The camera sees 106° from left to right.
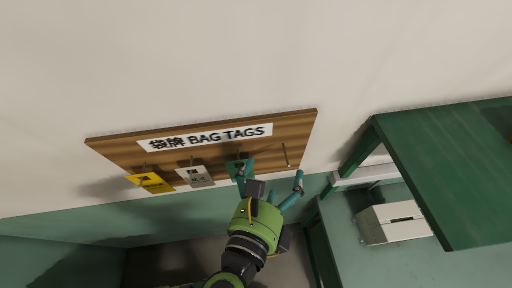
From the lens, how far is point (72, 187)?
595mm

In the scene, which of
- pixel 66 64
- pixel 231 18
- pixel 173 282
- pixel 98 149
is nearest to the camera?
pixel 231 18

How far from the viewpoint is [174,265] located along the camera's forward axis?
5.301ft

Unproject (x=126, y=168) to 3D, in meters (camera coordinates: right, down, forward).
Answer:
(-0.343, 0.065, 0.512)

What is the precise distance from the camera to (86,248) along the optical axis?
131.1 centimetres

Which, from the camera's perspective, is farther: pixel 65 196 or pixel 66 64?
pixel 65 196

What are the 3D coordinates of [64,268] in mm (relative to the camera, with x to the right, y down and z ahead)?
(-1139, 740, 1151)

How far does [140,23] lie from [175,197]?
2.226ft

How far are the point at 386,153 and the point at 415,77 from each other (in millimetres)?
380

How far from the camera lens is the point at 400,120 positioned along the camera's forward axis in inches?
18.05

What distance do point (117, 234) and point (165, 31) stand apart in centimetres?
139.5

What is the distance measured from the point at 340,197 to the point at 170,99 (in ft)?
3.145

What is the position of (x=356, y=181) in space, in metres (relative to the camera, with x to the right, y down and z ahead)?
(0.398, 0.148, 0.766)

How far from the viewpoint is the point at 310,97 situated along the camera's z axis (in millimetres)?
399

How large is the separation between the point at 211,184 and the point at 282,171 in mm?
266

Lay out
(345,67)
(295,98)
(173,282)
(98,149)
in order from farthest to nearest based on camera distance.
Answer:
1. (173,282)
2. (98,149)
3. (295,98)
4. (345,67)

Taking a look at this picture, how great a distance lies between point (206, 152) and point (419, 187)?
46.4 cm

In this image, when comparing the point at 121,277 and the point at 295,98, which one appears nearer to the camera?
the point at 295,98

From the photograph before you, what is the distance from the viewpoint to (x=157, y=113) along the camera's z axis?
37.9 cm

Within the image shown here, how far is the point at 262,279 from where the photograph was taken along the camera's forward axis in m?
1.539

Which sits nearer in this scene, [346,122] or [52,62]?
[52,62]

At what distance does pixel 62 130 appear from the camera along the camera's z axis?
15.12 inches

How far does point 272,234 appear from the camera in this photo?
11.29 inches
